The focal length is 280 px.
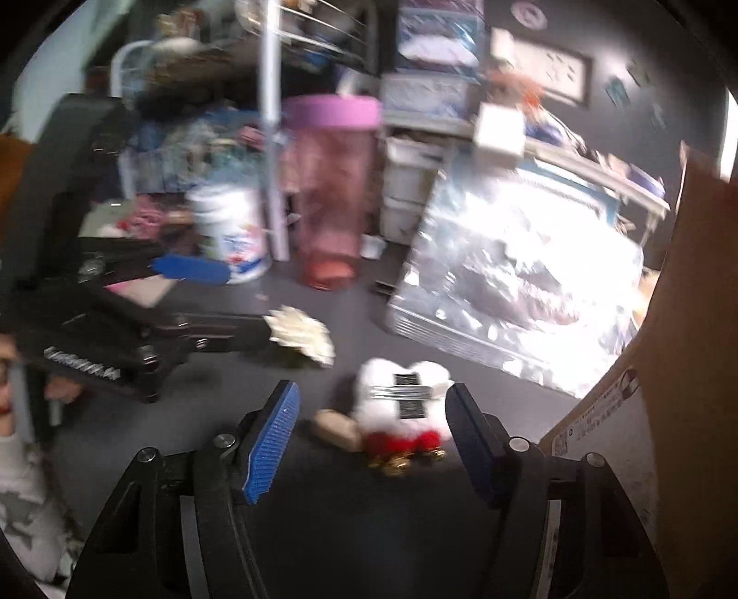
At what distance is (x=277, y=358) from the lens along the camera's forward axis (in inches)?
7.84

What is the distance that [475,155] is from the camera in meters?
0.199

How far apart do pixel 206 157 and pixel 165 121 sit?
0.149 meters

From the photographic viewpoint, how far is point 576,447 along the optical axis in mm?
100

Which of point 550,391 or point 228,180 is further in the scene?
point 228,180

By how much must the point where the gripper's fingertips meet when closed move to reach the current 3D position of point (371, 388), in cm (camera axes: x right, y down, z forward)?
(0.1, 0.5, 2.7)

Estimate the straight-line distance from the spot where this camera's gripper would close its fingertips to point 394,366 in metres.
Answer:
0.042

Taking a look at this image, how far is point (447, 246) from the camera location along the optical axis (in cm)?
22.2

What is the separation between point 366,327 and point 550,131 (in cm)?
26.8

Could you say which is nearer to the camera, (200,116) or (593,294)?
(593,294)

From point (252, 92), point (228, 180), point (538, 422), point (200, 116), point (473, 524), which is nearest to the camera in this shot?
point (473, 524)

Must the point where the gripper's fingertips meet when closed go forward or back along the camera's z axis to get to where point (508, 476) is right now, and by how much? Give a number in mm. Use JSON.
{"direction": "back", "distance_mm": 63}

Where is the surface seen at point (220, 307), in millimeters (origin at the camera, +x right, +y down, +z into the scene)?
(-136, -7, 237)

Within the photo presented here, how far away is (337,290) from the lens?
0.859ft

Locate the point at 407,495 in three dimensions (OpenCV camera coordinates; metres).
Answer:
(0.021, 0.099, 0.132)

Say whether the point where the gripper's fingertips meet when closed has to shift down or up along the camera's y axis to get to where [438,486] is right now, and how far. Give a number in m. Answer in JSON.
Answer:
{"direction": "down", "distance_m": 0.060}

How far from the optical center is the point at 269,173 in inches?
9.17

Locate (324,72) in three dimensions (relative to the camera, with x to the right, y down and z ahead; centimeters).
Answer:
(-6.8, -37.8, 31.8)

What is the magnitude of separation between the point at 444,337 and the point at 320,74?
435mm

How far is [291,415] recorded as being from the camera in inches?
4.32

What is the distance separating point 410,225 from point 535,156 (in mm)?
162

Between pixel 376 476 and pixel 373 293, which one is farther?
pixel 373 293

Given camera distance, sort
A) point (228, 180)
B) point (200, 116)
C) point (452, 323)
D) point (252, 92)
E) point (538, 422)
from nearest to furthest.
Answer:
point (538, 422) < point (452, 323) < point (228, 180) < point (200, 116) < point (252, 92)

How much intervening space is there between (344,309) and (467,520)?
18.7 centimetres

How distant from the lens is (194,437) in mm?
144

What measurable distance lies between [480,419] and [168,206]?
44.7 cm

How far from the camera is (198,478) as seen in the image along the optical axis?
0.056 meters
